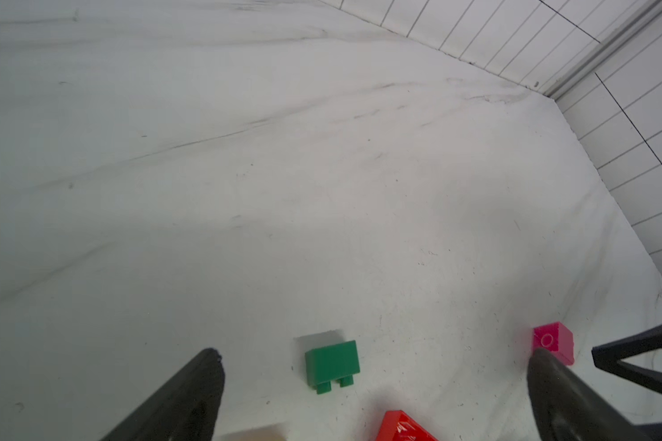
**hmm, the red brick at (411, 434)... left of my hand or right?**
right

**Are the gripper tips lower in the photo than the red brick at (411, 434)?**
no

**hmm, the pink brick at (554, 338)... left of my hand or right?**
right

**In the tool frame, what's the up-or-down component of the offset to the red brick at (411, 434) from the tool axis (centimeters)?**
12.5 cm down

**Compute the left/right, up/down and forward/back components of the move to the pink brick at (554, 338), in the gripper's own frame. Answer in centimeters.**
17.7 cm right, 16.4 cm down, 13.9 cm forward

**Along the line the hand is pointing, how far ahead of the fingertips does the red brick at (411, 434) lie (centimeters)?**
approximately 4.2 cm

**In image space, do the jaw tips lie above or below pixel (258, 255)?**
below

